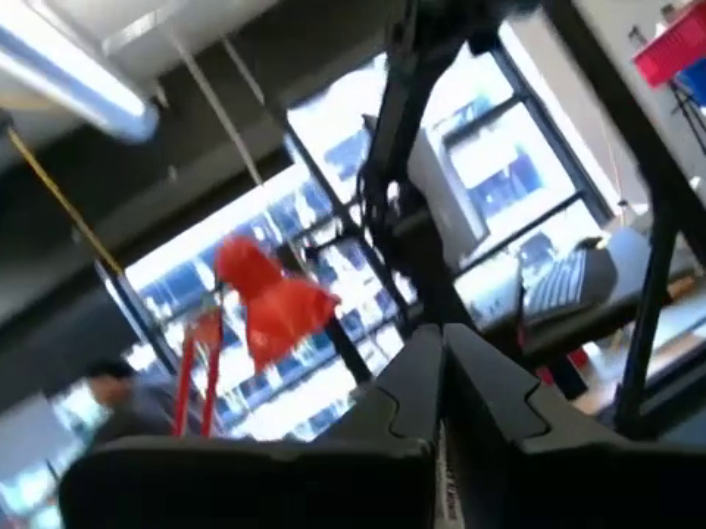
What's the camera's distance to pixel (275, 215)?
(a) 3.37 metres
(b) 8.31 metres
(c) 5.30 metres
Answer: a
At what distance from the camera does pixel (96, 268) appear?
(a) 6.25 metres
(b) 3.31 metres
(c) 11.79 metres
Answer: b
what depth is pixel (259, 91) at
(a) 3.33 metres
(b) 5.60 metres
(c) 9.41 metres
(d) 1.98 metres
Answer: a
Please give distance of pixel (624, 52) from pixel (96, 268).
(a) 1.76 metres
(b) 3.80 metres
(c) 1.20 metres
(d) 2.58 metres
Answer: b
